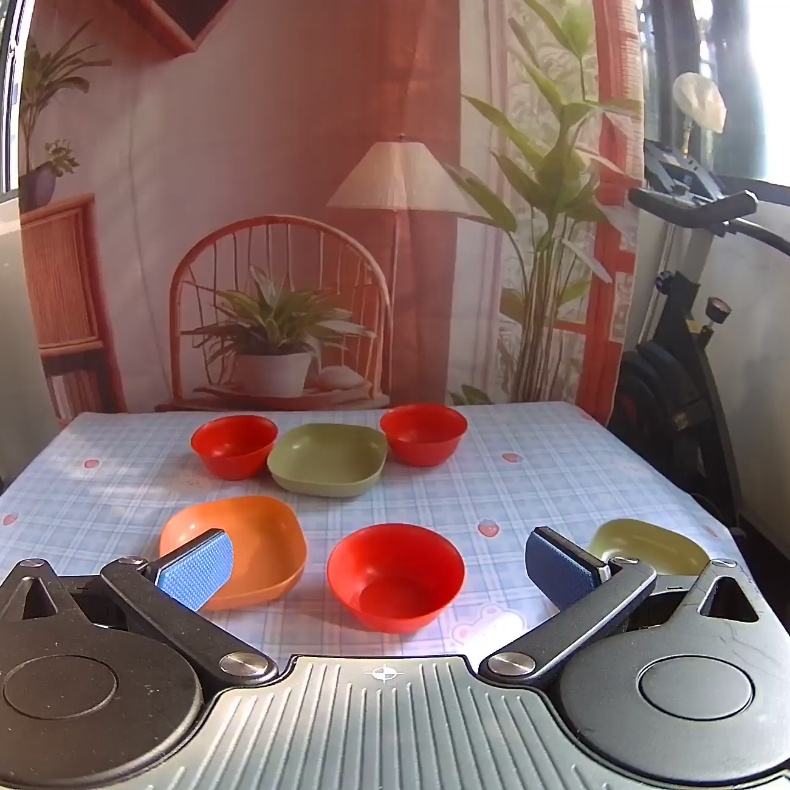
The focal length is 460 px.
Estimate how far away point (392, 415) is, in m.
0.65
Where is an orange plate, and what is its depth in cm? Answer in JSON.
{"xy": [263, 527], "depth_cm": 48.1}
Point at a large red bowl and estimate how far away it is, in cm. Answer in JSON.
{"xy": [408, 426], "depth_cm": 65.9}
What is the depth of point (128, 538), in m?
0.46
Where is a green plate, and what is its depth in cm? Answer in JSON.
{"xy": [320, 459], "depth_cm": 61.0}
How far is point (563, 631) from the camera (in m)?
0.06
